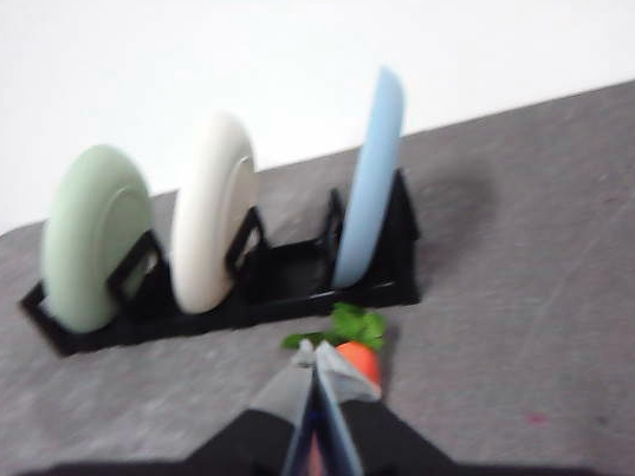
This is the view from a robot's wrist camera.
approx. length of the plate at pixel (x=99, y=216): 6.8 inches
the plate at pixel (x=99, y=216) camera depth: 19.3 inches
